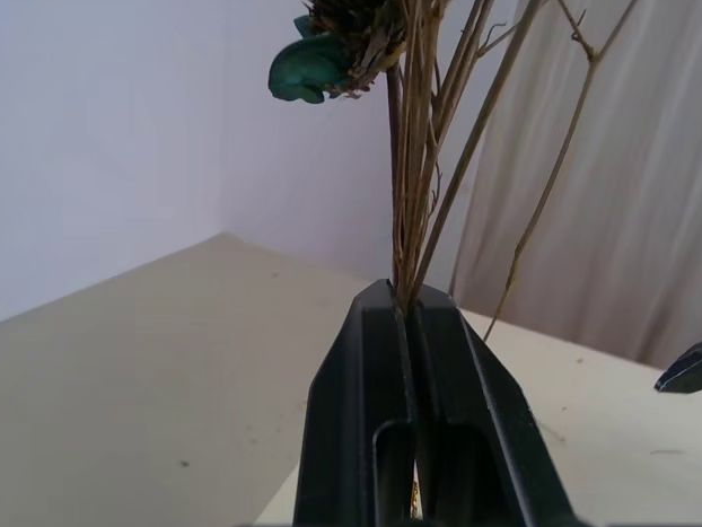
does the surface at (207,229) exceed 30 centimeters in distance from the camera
Yes
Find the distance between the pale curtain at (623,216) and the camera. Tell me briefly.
About 123.6 centimeters from the camera.
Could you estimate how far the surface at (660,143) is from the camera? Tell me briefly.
Its depth is about 113.2 centimeters.
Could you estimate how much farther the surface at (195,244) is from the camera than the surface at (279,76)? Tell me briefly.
I'd say 70.1 centimeters.
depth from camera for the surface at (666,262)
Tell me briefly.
123.0 centimeters, roughly.
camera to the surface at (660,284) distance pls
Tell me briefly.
Its depth is about 126.1 centimeters.
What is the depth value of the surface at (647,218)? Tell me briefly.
The surface at (647,218) sits about 121.0 centimeters away.
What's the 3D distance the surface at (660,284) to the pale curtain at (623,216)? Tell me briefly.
Estimated: 23.3 centimeters.
